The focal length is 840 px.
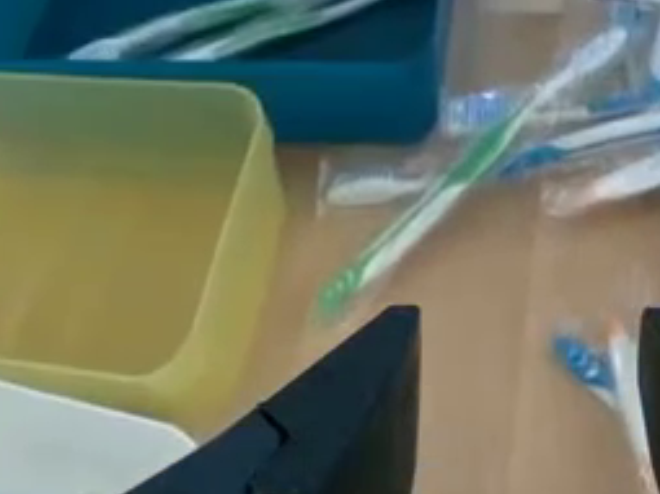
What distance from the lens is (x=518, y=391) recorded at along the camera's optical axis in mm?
329

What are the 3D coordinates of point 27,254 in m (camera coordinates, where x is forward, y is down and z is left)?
(0.412, 0.003, 0.138)

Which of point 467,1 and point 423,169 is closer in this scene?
point 423,169

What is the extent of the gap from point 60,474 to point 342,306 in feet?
0.419

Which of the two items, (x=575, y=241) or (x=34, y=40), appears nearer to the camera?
(x=575, y=241)

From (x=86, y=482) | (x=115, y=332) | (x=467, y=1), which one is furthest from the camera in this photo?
(x=467, y=1)

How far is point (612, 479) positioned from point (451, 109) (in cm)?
17.4

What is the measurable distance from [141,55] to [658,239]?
0.918 ft

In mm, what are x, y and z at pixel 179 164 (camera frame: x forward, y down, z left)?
(410, -40, 69)

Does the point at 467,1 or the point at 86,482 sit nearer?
the point at 86,482

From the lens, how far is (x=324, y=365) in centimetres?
8.7

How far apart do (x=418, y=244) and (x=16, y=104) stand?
0.194 metres

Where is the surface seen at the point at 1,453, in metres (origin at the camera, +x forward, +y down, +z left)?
(0.359, 0.081, 0.128)

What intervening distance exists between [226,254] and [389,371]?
0.792ft

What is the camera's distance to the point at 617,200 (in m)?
0.356

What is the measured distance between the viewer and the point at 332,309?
0.364 metres

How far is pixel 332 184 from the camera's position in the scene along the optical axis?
393 millimetres

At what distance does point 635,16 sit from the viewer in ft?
1.254

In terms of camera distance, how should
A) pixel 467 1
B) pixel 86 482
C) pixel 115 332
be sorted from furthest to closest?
pixel 467 1 → pixel 115 332 → pixel 86 482

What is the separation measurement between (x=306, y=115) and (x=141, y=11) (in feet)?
0.498

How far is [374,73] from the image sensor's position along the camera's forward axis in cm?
34.5

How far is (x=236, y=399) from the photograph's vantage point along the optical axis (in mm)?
355

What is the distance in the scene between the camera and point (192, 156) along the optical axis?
0.405 m
